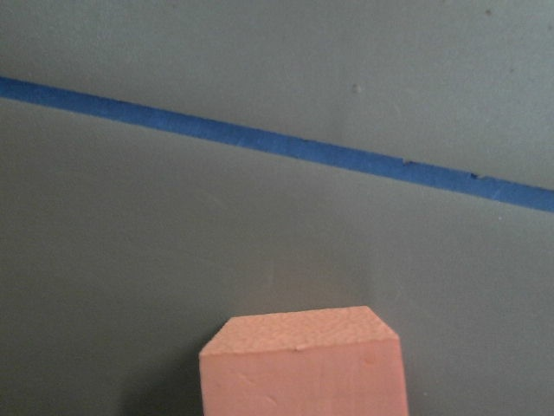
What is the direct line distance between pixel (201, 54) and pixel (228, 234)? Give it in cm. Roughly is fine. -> 8 cm
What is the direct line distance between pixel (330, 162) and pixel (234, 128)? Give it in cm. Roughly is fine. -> 5 cm
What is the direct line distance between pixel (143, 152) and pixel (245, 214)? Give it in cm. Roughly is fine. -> 6 cm
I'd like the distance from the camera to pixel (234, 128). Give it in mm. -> 182 mm
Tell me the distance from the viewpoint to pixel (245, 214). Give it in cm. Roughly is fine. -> 18 cm
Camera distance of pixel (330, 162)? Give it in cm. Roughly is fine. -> 18 cm
